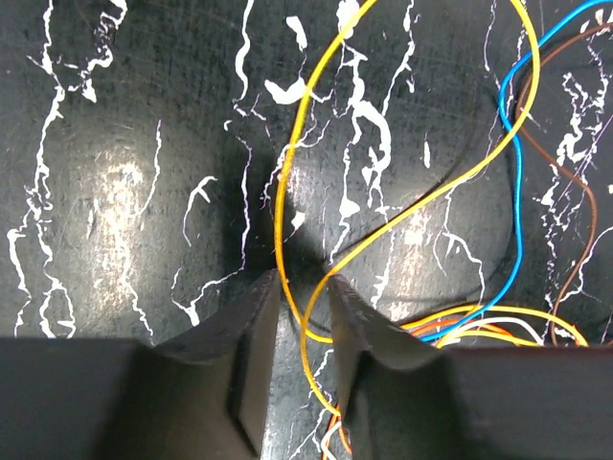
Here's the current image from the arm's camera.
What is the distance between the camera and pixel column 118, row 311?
14.2 cm
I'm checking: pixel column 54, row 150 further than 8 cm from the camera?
Yes
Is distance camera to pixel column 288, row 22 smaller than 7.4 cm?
No
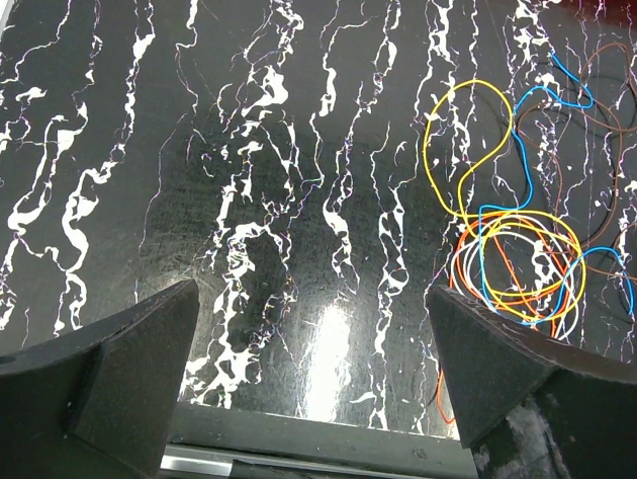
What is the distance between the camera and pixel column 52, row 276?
31.8 cm
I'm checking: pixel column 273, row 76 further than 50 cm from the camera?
No
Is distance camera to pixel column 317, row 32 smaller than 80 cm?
Yes
